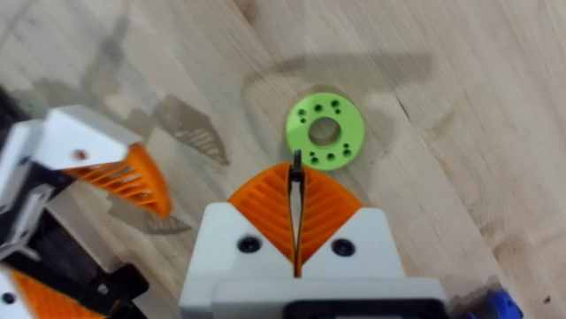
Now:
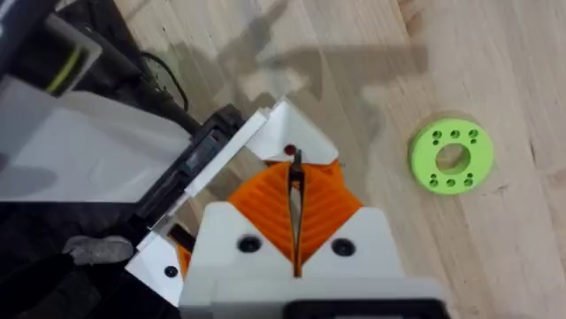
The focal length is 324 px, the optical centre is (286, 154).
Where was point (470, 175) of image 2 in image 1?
[346, 145]
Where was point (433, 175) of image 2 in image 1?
[312, 153]
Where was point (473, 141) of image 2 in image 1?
[338, 111]
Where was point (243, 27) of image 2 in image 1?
[96, 50]
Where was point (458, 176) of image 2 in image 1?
[335, 149]
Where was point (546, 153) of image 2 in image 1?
[418, 108]
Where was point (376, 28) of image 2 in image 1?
[218, 24]
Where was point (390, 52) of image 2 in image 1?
[238, 43]
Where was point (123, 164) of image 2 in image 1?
out of view
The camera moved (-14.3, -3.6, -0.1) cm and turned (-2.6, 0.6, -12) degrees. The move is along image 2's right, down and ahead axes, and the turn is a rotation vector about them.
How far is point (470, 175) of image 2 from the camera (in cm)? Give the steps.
Same point in image 1: (346, 145)
Lens distortion: small
With the camera's turn undone = (346, 145) rotated by (2.6, -0.6, 12) degrees = (345, 143)
Parallax in x = 345 − 470 = -125 px
Pixels from centre = 345 − 286 = 59 px
Depth = (focal length × move right − pixels from centre × move ahead) ÷ parallax = (324 × (-14.3) − 59 × (-0.1)) ÷ (-125) = (-4633.2 − (-5.9)) ÷ (-125) = -4627.3 ÷ (-125) = 37.0 cm
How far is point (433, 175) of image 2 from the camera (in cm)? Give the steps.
Same point in image 1: (312, 153)
Lens distortion: small
With the camera's turn undone = (312, 153) rotated by (2.6, -0.6, 12) degrees = (310, 143)
Parallax in x = 310 − 433 = -123 px
Pixels from centre = 310 − 286 = 24 px
Depth = (focal length × move right − pixels from centre × move ahead) ÷ parallax = (324 × (-14.3) − 24 × (-0.1)) ÷ (-123) = (-4633.2 − (-2.4)) ÷ (-123) = -4630.8 ÷ (-123) = 37.6 cm
